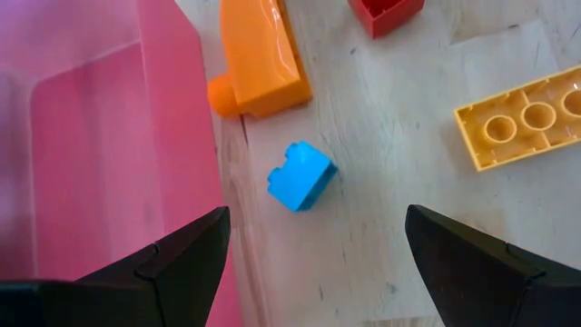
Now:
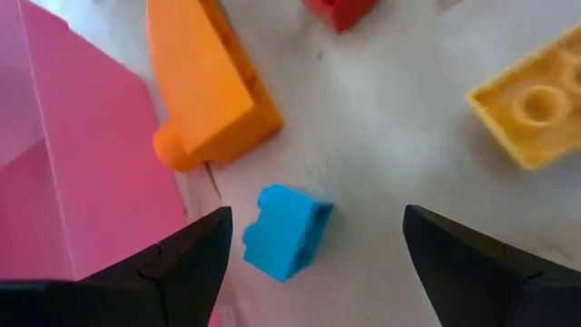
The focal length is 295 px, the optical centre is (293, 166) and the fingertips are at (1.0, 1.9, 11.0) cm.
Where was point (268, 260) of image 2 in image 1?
[286, 195]
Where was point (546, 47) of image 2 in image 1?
[516, 90]
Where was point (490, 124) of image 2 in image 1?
[464, 134]
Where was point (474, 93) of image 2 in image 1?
[459, 110]
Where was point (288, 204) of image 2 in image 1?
[310, 159]
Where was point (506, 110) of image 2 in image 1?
[477, 127]
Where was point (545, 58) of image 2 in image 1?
[512, 97]
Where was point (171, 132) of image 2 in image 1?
[226, 84]
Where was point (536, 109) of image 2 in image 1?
[498, 131]
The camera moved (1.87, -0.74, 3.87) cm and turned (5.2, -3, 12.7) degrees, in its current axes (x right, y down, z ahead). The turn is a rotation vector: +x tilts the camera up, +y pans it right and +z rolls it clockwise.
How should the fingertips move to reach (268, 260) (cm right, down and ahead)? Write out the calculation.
In image 1: (286, 195)
Lens distortion: small
Corrected for the turn = (286, 195) rotated by (-5.2, 3, -12.7) degrees = (311, 221)
Shift in x = 311 - 268 = 43 px
Pixels from centre = 311 - 293 = 18 px
Depth = (focal length * move right - pixels from centre * move ahead) / shift = (295 * 1.87 - 18 * 3.87) / 43 = (551.65 - 69.66) / 43 = 481.99 / 43 = 11.2 cm
Right of the camera = (x - centre x) * depth / focal length = (268 - 293) * 11.2 / 295 = -0.9 cm
Down from the camera = (y - centre y) * depth / focal length = (260 - 166) * 11.2 / 295 = 3.6 cm
Offset = (right, down, depth) - fingertips = (-0.9, 3.6, 11.2) - (1.0, 1.9, 11.0) = (-1.9, 1.7, 0.2) cm
Between the fingers? maybe
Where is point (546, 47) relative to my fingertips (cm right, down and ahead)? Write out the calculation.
In image 1: (516, 90)
Lens distortion: small
Corrected for the turn = (516, 90) rotated by (-5.2, 3, -12.7) degrees = (515, 66)
Shift in x = 515 - 546 = -31 px
Pixels from centre = 515 - 293 = 222 px
Depth = (focal length * move right - pixels from centre * move ahead) / shift = (295 * 1.87 - 222 * 3.87) / (-31) = (551.65 - 859.14) / (-31) = -307.49 / (-31) = 9.9 cm
Right of the camera = (x - centre x) * depth / focal length = (546 - 293) * 9.9 / 295 = 8.5 cm
Down from the camera = (y - centre y) * depth / focal length = (47 - 166) * 9.9 / 295 = -4.0 cm
Offset = (right, down, depth) - fingertips = (8.5, -4.0, 9.9) - (1.0, 1.9, 11.0) = (7.5, -5.9, -1.1) cm
Between the fingers? no
